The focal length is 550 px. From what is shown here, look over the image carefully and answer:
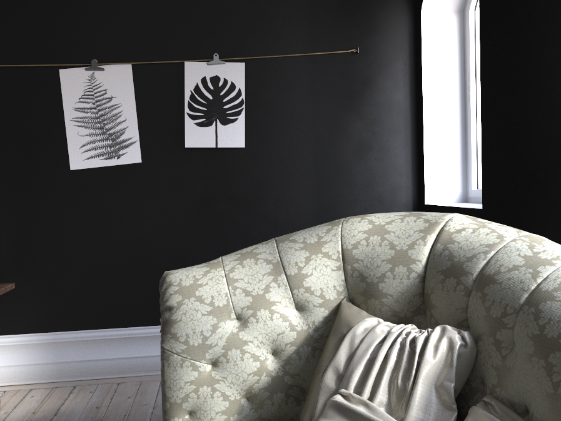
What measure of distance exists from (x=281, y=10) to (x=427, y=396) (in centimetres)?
296

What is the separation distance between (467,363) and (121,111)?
2.86 metres

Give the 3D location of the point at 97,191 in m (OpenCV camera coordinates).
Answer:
(-1.22, -0.12, 3.68)

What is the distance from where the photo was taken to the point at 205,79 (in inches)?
146

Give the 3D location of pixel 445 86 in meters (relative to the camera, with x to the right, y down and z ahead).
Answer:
(1.14, -0.86, 3.84)

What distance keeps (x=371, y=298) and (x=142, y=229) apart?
222 centimetres

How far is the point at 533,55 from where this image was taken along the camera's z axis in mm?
2509

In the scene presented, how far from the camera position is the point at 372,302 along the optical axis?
1896mm

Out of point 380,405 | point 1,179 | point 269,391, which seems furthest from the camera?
point 1,179

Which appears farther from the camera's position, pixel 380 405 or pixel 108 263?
pixel 108 263

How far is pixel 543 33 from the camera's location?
7.97ft

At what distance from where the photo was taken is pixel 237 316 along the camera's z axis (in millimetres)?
1970

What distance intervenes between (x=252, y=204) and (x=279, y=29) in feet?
3.94

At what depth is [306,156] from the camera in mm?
3836

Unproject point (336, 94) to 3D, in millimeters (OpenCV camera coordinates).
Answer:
(388, -799, 3844)

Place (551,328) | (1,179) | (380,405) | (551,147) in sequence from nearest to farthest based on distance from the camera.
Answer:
(551,328) → (380,405) → (551,147) → (1,179)

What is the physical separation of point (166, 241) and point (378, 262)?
216 centimetres

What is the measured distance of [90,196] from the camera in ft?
12.1

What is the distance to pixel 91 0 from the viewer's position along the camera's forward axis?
3.62 m

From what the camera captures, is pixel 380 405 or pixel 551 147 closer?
pixel 380 405

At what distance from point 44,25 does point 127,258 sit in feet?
5.27

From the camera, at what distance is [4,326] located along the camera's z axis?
11.9ft
